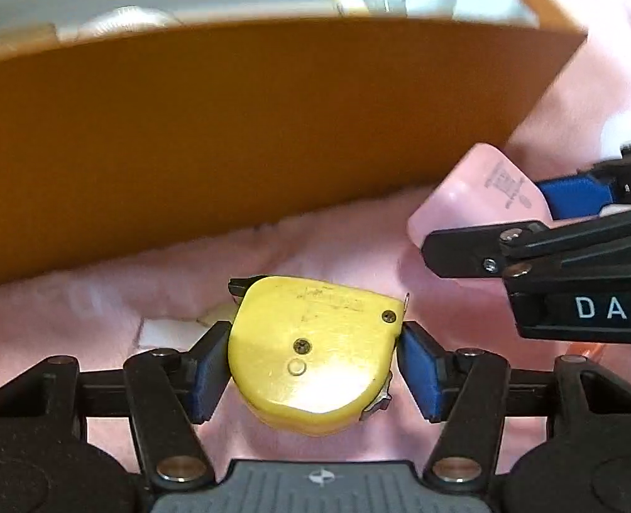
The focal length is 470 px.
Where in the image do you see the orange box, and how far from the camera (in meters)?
(206, 128), 0.150 meters

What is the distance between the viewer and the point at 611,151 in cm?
22.5

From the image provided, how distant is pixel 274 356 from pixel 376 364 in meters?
0.029

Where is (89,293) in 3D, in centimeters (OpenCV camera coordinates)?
(-9.2, 1.6, 17.5)

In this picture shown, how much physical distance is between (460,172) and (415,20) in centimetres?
6.0

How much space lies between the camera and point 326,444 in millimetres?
164

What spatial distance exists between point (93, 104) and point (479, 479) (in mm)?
131

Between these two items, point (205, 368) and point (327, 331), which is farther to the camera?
point (327, 331)

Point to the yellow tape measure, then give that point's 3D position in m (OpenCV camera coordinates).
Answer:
[315,359], at (0.000, 0.030, 0.132)

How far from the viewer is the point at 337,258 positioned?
21.7cm

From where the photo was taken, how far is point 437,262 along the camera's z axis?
0.168 meters

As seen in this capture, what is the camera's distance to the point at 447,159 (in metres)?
0.237

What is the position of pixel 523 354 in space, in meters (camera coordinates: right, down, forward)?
(0.092, 0.045, 0.193)

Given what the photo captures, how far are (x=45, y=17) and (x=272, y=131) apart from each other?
224 millimetres

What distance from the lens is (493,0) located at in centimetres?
22.7

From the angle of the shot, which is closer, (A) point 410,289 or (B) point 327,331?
(B) point 327,331

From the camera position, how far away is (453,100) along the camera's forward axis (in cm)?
19.3

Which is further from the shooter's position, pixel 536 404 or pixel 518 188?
pixel 518 188

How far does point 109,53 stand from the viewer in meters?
0.108
